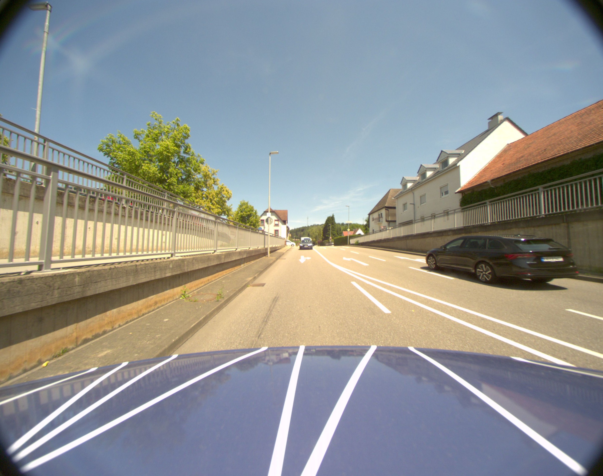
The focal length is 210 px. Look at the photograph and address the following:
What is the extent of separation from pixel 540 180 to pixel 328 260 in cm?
1532

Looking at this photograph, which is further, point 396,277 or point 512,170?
point 512,170

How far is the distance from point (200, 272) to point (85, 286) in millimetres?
3108

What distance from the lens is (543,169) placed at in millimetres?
14412

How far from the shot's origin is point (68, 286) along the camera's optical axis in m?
2.58

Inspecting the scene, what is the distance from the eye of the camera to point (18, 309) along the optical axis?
211 cm

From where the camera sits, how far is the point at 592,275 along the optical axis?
446 cm

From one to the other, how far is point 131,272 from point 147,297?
0.56m

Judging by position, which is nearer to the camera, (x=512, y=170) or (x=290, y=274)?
(x=290, y=274)

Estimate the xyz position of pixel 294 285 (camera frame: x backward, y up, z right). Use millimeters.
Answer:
(-7556, -1597, -303)

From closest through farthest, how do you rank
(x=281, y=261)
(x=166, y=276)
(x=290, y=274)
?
(x=166, y=276), (x=290, y=274), (x=281, y=261)

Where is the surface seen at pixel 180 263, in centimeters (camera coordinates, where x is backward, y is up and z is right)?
(-539, -59, -311)

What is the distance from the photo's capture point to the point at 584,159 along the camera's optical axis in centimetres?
1242

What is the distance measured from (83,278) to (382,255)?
1764 centimetres

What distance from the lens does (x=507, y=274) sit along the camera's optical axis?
578 cm

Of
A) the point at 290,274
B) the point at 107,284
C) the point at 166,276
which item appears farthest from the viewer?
the point at 290,274

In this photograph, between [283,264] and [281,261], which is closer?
[283,264]

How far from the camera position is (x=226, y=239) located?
8.41 m

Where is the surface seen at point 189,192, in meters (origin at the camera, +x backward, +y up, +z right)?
(-18.18, 4.08, -9.74)

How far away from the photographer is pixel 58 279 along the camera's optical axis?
2966 millimetres

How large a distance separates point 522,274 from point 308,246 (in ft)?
78.6

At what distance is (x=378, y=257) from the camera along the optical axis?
53.3ft

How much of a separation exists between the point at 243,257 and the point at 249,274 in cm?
133
